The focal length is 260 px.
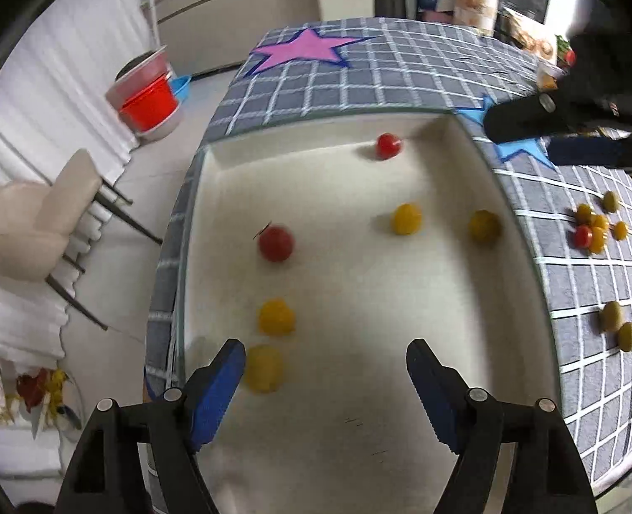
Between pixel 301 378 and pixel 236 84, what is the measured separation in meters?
0.355

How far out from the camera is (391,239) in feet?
0.530

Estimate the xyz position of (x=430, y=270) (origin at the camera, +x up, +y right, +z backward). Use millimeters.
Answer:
(-8, 71, -149)

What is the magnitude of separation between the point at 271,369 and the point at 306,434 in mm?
44

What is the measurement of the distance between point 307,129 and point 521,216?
187 mm

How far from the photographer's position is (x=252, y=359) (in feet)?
0.439

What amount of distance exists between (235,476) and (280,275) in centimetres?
13.7

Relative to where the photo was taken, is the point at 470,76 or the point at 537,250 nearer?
the point at 537,250

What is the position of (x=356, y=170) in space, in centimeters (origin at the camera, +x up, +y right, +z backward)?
(6.7, 3.1, -18.9)

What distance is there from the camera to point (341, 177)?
188 mm

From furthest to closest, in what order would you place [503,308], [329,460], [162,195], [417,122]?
[162,195] → [417,122] → [503,308] → [329,460]

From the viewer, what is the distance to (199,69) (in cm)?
137.9

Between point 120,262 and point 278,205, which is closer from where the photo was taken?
point 278,205

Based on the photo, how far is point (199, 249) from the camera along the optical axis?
16.2 cm

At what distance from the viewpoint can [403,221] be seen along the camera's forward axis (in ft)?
0.496

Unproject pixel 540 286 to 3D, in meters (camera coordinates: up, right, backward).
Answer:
(-0.015, 0.128, -0.105)

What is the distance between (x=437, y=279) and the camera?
146 millimetres

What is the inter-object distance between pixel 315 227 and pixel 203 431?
0.138 metres

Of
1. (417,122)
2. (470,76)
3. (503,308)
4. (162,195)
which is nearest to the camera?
(503,308)

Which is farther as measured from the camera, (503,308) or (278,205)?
(278,205)

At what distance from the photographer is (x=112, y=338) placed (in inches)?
30.01

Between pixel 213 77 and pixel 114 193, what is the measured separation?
1.166 m

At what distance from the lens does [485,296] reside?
0.137 m
